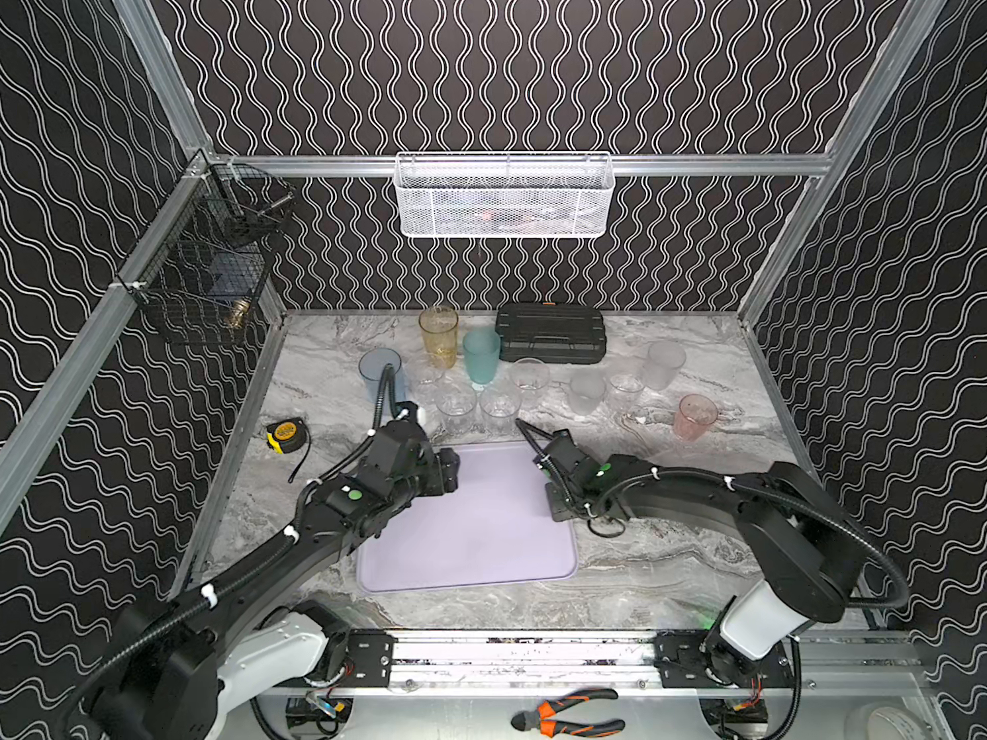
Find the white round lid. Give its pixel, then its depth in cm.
(878, 721), 71.4 cm
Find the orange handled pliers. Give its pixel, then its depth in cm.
(542, 718), 70.1 cm
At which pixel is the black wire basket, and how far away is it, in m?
(201, 269), 0.952 m
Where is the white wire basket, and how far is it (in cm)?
(488, 195), 61.5 cm
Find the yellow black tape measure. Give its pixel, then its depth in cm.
(284, 435), 97.8 cm
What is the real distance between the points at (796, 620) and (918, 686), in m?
0.437
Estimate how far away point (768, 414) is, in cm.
104.3
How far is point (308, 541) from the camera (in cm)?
52.8
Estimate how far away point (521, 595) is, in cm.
82.3
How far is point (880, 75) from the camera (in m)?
0.814
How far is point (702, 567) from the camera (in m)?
0.853
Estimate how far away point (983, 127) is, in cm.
66.1
